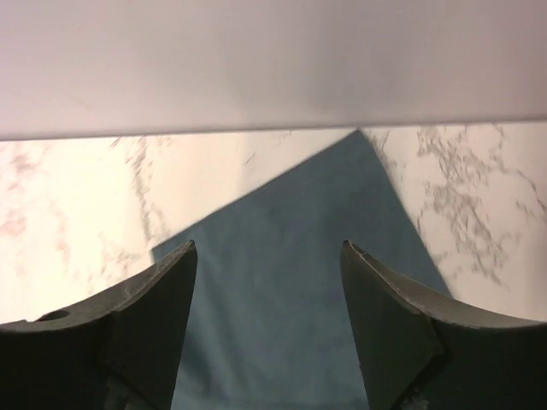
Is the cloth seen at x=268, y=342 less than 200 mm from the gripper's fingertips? yes
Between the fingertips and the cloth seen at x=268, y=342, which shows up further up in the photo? the fingertips
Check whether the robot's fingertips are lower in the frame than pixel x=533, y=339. no
